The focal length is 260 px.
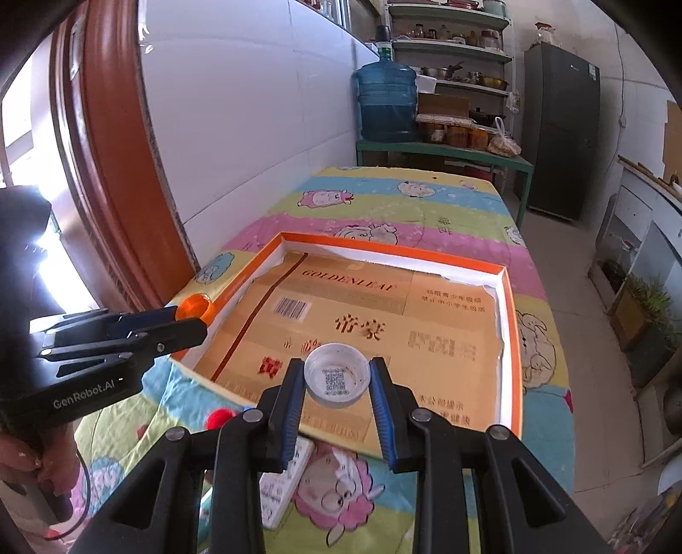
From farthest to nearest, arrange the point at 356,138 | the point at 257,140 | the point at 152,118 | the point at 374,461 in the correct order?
1. the point at 356,138
2. the point at 257,140
3. the point at 152,118
4. the point at 374,461

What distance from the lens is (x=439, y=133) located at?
0.927m

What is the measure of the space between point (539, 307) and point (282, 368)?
0.306 metres

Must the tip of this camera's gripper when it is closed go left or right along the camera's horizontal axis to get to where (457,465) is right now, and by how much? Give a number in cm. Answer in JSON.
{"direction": "right", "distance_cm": 3.0}

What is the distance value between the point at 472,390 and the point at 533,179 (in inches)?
84.36

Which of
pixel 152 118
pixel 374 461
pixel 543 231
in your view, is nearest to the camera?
pixel 374 461

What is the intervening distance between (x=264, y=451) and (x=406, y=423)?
0.045 meters

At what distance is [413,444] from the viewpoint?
2.69 inches

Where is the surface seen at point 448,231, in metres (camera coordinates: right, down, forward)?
(0.180, -0.107, 0.391)

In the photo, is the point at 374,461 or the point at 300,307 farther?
the point at 300,307

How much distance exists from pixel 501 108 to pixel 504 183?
2.376 feet

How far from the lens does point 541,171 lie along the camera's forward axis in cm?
139.0

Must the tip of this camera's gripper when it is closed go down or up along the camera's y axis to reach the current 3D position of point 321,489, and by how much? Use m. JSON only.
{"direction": "down", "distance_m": 0.101}

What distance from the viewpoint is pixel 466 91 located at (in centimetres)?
149.6

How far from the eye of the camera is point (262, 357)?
0.781ft

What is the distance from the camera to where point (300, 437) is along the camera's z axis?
0.571 ft

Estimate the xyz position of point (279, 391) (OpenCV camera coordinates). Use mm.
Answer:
(-22, 35, 93)

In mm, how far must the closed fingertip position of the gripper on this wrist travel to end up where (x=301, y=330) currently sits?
130

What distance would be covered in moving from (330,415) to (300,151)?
2.076ft

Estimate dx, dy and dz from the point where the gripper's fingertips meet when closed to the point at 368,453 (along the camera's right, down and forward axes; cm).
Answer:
(2.0, 7.4, 3.2)

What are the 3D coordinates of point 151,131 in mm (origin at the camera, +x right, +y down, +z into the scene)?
(-244, -218, 224)

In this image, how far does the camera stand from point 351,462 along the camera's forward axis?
0.161 metres

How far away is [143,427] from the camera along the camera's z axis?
18.1 cm

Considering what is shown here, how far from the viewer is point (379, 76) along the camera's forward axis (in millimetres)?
809

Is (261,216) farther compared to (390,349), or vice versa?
(261,216)

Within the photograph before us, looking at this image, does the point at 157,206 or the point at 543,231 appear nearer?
the point at 157,206

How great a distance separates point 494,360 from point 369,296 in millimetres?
147
